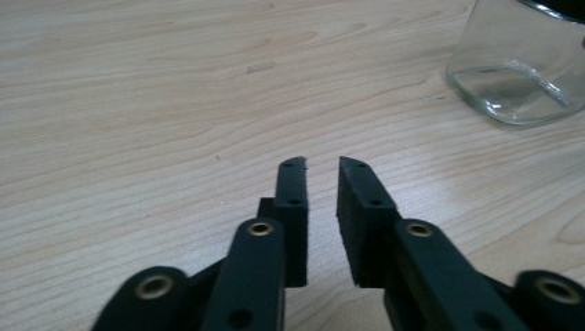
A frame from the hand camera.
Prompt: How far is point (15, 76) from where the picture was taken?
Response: 223 millimetres

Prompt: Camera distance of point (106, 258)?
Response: 144 millimetres

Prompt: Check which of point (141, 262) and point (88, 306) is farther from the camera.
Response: point (141, 262)

